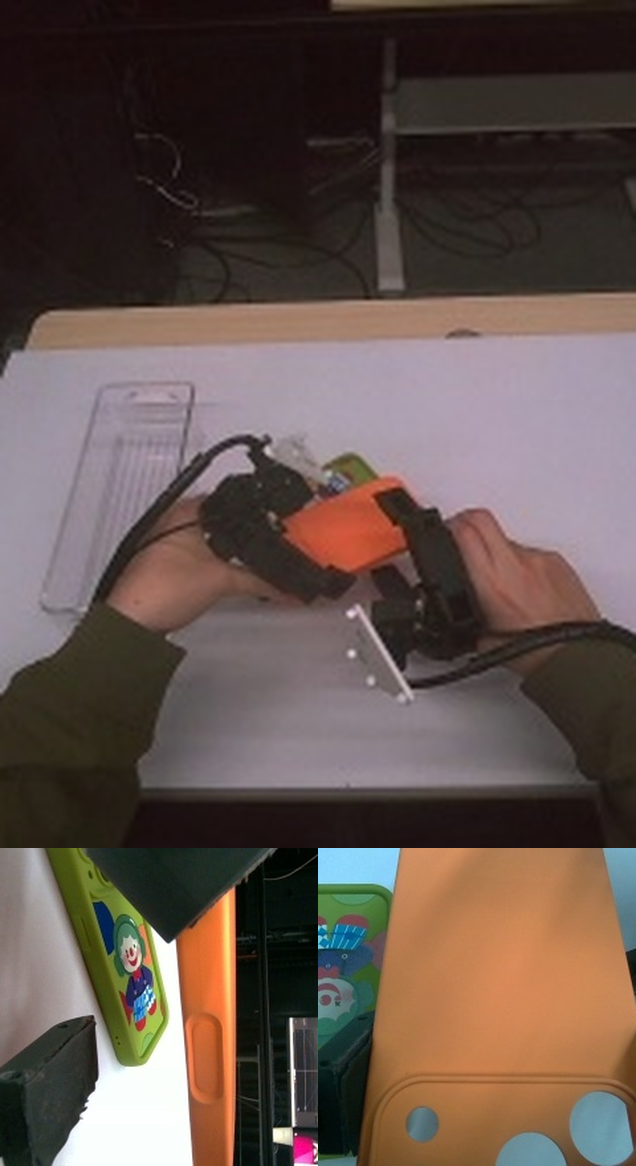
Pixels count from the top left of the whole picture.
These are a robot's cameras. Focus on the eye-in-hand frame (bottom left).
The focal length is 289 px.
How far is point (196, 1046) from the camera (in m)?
0.068
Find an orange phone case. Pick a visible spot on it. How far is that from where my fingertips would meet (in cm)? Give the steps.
Where the fingertips would meet: at (217, 1023), depth ≈ 11.2 cm
Orange phone case: at (212, 1047), depth ≈ 6.7 cm
Ahead = object depth - fingertip depth = 6.7 - 11.2 = -4.5 cm
Right of the fingertips ≈ -0.5 cm
Down from the fingertips ≈ 0.3 cm
Total distance = √(ahead² + right² + down²) = √((-4.5)² + (-0.5)² + 0.3²) = 4.5 cm
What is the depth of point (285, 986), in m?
1.826
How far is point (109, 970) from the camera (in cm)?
16.5
